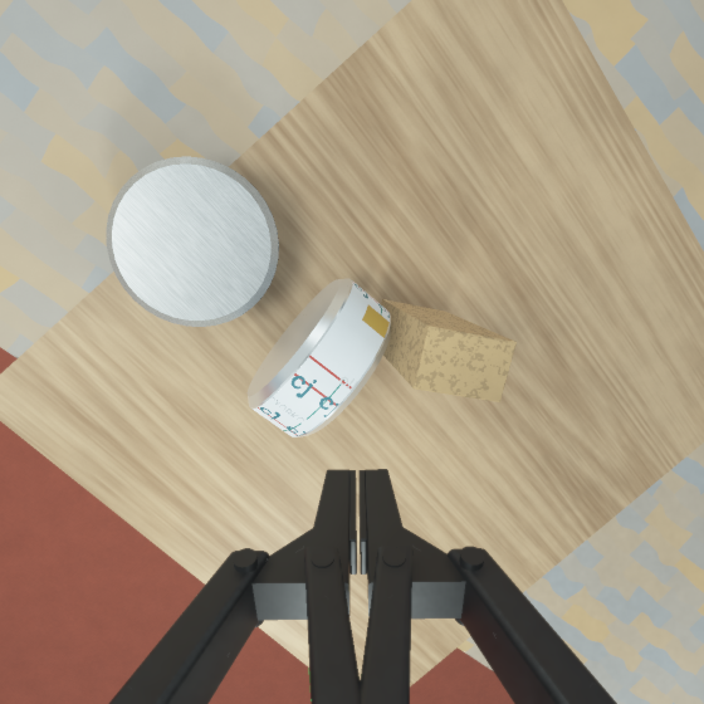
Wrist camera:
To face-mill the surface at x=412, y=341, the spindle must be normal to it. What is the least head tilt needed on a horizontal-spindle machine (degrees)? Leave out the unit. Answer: 0
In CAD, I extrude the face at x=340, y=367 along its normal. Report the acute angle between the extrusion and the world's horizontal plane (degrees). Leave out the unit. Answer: 80
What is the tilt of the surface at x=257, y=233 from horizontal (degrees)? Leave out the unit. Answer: 0
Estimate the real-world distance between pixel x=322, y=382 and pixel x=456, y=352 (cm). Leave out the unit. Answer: 6
